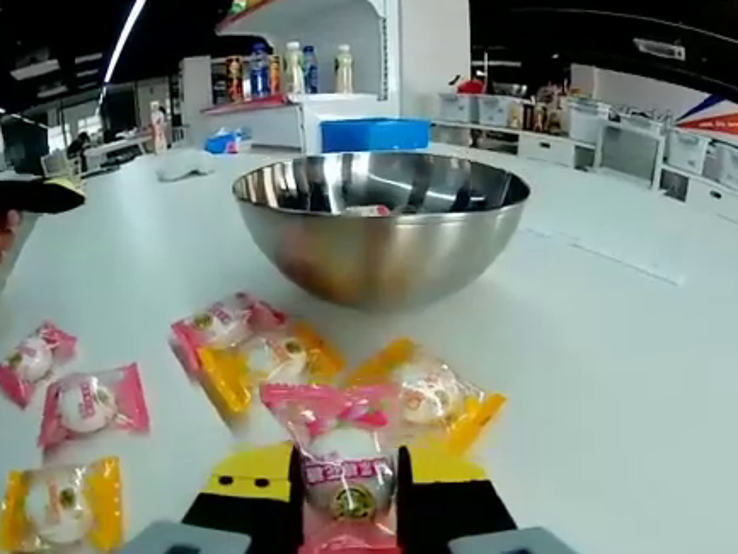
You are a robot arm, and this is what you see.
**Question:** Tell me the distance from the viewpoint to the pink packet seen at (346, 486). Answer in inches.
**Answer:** The depth is 3.6 inches.

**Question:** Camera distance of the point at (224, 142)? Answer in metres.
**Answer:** It's about 1.048 metres away.

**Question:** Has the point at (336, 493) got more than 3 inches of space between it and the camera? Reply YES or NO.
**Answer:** YES

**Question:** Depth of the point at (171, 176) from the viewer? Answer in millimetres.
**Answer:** Close to 726 millimetres.

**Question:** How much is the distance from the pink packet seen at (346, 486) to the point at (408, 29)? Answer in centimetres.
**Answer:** It's about 308.3 centimetres.

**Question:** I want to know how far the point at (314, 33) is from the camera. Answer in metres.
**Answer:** 1.112 metres, roughly.

